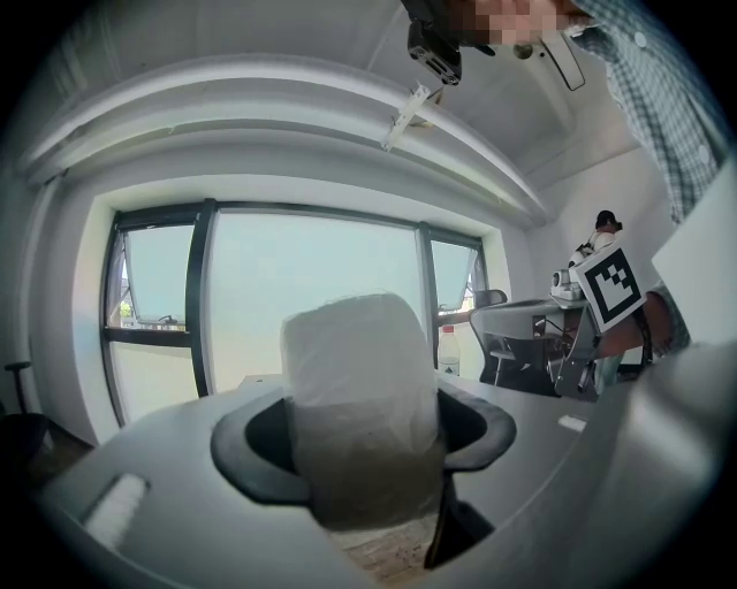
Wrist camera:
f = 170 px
please estimate depth for the packet at pixel (x=359, y=403)
(Unit: inches) Round it. Reply in plain English.
The depth of the packet at pixel (x=359, y=403) is 3 in.
In the actual world, the packet at pixel (x=359, y=403) is how far from pixel (x=386, y=232)? (Unit: inches) Round it. Reply in plain English.
From the packet at pixel (x=359, y=403) to pixel (x=386, y=232) it is 56 in.
What's the camera's distance to pixel (x=511, y=249)? (Unit: inches) Round it. Reply in plain English.
As far as I can tell, pixel (x=511, y=249) is 63 in from the camera.
Between pixel (x=395, y=139) and pixel (x=306, y=288), what's closest to the camera? Reply in plain English.
Comparing how far pixel (x=395, y=139) and pixel (x=306, y=288) are from the camera, the nearer is pixel (x=395, y=139).
Say which is nearer to the lens: pixel (x=223, y=388) or pixel (x=481, y=211). Reply in plain English.
When pixel (x=223, y=388) and pixel (x=481, y=211) are compared by distance to the camera, the closer is pixel (x=223, y=388).
does pixel (x=386, y=232) sit further than 20 in away from the lens
Write 1 for yes and 0 for no.
1
How far from the camera would you say pixel (x=396, y=358) is? (Unit: inches) Round it. Reply in plain English.
Pixel (x=396, y=358) sits 3 in from the camera.
